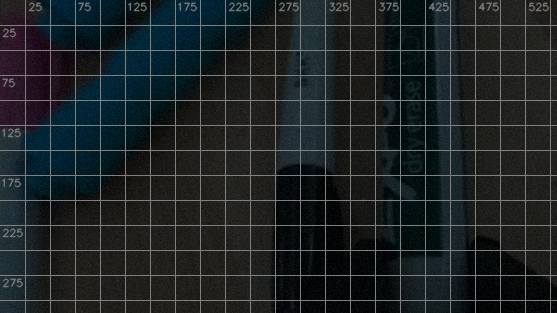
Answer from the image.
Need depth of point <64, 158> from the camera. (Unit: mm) 127
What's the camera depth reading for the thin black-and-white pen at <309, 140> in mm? 115
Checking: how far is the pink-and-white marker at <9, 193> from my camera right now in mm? 134
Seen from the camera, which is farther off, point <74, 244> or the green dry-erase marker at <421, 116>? point <74, 244>
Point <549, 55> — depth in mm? 123
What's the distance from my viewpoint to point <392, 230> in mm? 98
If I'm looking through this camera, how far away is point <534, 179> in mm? 111
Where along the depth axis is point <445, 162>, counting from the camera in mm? 100
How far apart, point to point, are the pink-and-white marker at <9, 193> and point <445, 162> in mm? 97
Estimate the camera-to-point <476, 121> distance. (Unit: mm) 121
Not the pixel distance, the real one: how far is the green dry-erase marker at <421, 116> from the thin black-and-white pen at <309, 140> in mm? 24
